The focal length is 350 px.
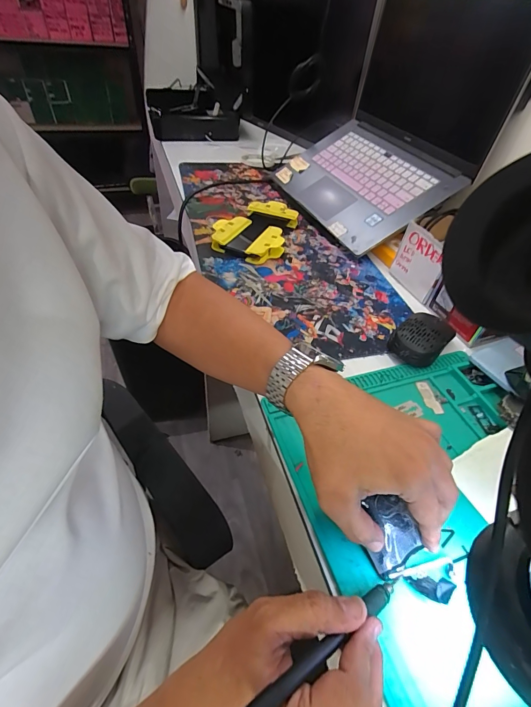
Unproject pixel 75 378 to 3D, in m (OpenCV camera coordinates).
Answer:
(-0.134, 0.017, 0.249)

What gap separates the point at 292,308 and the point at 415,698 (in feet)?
1.342

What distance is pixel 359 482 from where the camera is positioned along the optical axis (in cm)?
25.0

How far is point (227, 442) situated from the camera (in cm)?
118.8

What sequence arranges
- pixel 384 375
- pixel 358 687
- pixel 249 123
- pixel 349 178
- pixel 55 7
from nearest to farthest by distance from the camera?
pixel 358 687
pixel 384 375
pixel 349 178
pixel 249 123
pixel 55 7

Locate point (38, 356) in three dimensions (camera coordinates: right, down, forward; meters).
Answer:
(-0.145, 0.002, 0.225)

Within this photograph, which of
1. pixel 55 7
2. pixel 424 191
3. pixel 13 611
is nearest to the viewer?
pixel 13 611

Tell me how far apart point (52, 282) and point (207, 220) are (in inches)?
19.10

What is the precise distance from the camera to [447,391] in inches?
16.89

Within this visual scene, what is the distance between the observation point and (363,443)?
0.254 meters

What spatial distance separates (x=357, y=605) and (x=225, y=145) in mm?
1062

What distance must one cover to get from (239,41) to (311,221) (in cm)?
64.5

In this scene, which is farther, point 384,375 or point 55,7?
point 55,7

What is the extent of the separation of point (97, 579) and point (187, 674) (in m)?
0.095

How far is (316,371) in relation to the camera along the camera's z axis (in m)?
0.285

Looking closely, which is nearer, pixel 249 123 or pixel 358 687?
pixel 358 687

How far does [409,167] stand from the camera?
2.131 feet

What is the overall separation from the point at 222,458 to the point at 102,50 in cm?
209.7

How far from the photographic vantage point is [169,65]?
47.06 inches

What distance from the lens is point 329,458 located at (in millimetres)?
260

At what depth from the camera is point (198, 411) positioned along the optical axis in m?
1.230

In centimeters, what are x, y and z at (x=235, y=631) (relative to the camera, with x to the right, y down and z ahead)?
(-1.9, 17.9, 22.7)

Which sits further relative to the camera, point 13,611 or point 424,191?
point 424,191
